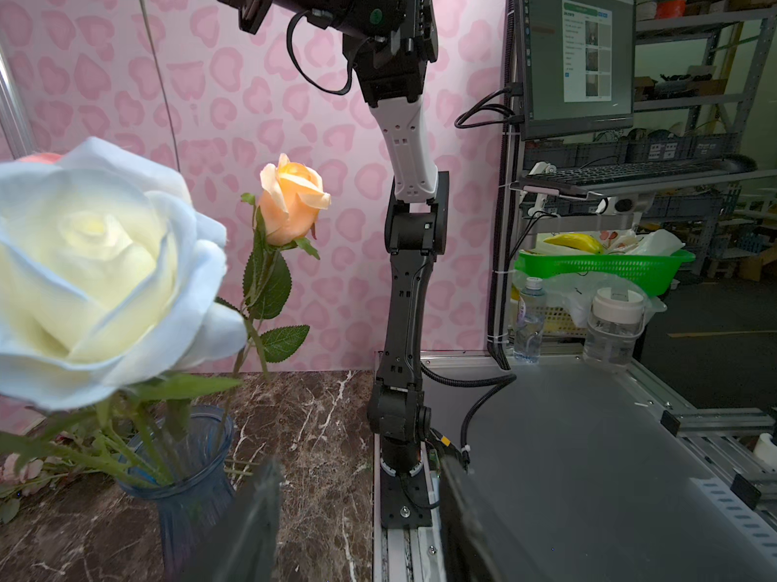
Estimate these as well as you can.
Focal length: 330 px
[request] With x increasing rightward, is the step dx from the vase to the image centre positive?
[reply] yes
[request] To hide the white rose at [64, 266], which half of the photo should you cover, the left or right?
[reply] left
